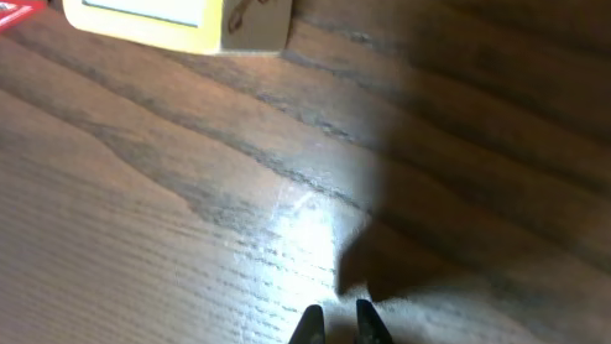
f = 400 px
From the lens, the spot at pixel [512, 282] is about nine centimetres away.
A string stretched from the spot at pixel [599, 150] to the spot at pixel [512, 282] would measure three centimetres.
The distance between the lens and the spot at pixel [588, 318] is nine centimetres.
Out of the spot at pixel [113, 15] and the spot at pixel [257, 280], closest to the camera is the spot at pixel [113, 15].
